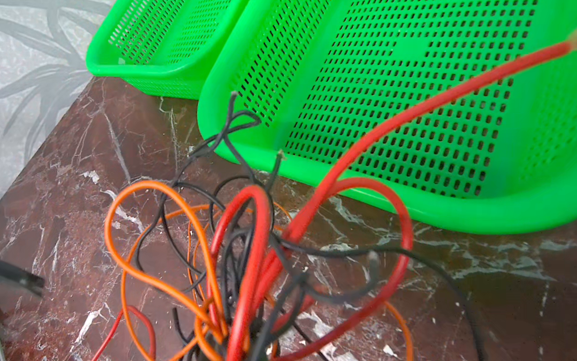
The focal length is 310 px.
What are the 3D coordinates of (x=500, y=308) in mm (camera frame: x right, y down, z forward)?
(132, 77, 233)

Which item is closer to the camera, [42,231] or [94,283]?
[94,283]

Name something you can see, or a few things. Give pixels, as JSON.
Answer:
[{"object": "cables", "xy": [248, 256]}]

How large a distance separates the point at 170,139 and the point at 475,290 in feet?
1.170

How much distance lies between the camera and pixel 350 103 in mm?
329

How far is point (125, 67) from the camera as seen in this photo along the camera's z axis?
35.0cm

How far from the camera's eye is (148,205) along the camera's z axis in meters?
0.373

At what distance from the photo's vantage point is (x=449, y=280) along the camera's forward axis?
0.792 feet

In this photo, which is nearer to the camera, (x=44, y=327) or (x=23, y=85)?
(x=44, y=327)

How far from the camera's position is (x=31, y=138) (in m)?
0.571

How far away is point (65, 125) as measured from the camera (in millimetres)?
533

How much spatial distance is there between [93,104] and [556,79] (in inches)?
24.32

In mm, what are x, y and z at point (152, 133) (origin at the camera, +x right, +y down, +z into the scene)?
(-203, -64, 430)

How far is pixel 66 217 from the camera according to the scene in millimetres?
418

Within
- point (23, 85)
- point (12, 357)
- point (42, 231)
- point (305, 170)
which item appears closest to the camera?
point (305, 170)

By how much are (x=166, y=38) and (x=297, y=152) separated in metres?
0.348

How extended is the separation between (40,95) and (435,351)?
0.745 metres

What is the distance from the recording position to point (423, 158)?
0.939 feet
